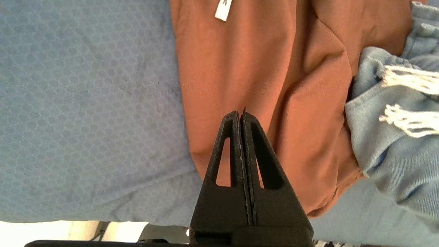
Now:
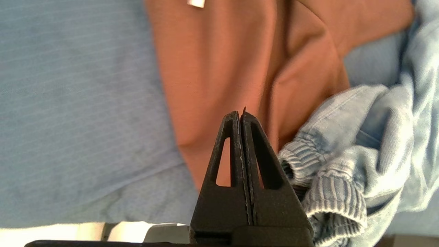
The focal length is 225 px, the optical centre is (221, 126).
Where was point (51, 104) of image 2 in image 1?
[72, 107]
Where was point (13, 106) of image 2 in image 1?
[36, 107]
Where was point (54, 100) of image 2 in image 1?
[75, 103]
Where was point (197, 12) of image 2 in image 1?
[220, 24]
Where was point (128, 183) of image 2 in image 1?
[139, 187]
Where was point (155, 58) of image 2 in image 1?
[175, 66]
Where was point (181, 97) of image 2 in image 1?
[198, 107]
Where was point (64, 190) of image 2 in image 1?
[78, 190]
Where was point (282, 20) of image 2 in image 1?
[302, 37]
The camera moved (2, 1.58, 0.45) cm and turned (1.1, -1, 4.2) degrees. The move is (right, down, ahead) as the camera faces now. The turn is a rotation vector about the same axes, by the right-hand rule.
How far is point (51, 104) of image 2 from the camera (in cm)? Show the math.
Match in image 1: (72, 107)
Lens distortion: small
Without the rotation = (72, 107) rotated by (-1.1, 1, -4.2) degrees = (77, 122)
Parallax in x = 77 - 51 = 26 px
Pixels from centre = 77 - 221 = -144 px
Depth = (focal length × move right - pixels from centre × move ahead) / parallax = (225 × 2 - (-144) × 0.45) / 26 = (450 - (-64.8)) / 26 = 514.8 / 26 = 19.8 cm
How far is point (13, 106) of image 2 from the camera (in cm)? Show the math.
Match in image 1: (36, 107)
Lens distortion: small
Without the rotation = (36, 107) rotated by (-1.1, 1, -4.2) degrees = (42, 125)
Parallax in x = 42 - 13 = 29 px
Pixels from centre = 42 - 221 = -179 px
Depth = (focal length × move right - pixels from centre × move ahead) / parallax = (225 × 2 - (-179) × 0.45) / 29 = (450 - (-80.55)) / 29 = 530.55 / 29 = 18.3 cm
